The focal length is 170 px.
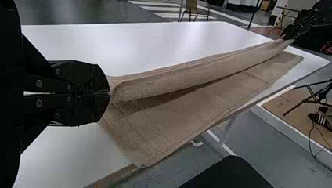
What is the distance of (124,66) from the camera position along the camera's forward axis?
414 millimetres

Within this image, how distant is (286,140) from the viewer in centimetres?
145.5

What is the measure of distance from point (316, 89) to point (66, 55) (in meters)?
2.839

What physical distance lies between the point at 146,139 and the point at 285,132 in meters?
1.678

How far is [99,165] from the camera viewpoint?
0.203 m

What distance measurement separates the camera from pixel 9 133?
0.080 meters

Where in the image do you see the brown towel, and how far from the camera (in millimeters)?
(219, 73), 432 millimeters

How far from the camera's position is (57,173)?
0.620 ft

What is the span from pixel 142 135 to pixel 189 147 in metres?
1.069

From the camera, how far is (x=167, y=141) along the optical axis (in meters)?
0.246

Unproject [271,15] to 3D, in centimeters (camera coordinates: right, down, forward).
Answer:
(414.5, -302.3, 656.5)

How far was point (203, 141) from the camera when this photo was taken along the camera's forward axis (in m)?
1.302

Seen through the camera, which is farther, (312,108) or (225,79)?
(312,108)

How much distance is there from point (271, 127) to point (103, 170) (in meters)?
1.755

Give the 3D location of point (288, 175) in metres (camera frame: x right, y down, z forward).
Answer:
(0.864, 0.578, 1.184)

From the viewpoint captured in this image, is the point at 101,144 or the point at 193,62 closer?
the point at 101,144

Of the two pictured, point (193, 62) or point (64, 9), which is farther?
point (64, 9)

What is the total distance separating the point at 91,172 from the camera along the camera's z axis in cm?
19.6
